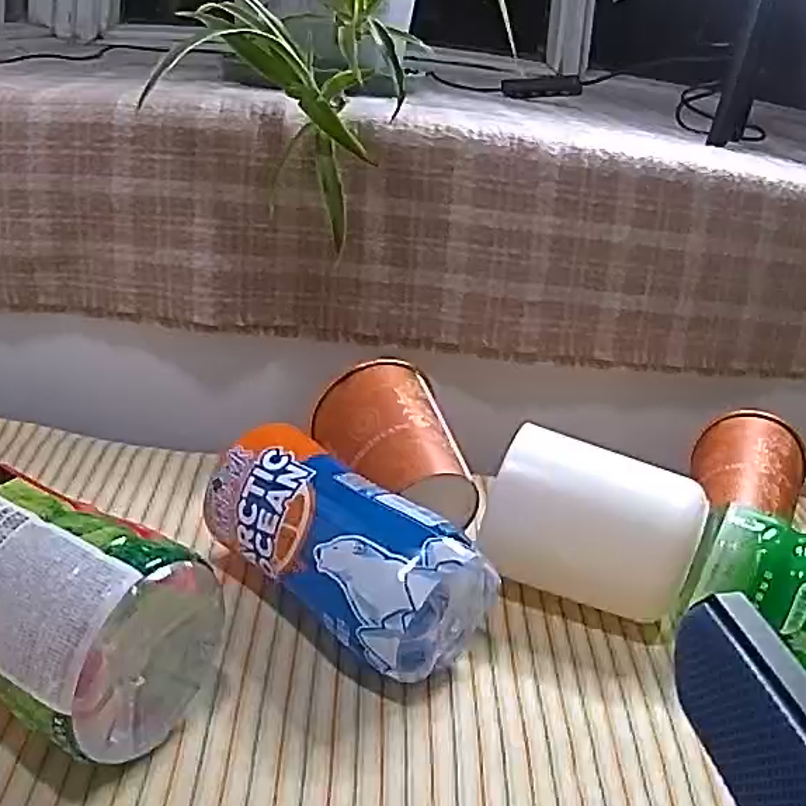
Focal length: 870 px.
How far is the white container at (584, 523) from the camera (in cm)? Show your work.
True size ≈ 6.9 cm
Opposite edges: (567, 598), (615, 452)
Size in pixels = √((615 - 567)² + (598 - 452)²) = 154 px
Distance from the camera = focal length × true size / size in pixels = 870 × 6.9 / 154 = 39.0 cm
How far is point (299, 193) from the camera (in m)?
0.48
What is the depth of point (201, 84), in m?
0.53
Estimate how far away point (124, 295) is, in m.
0.51
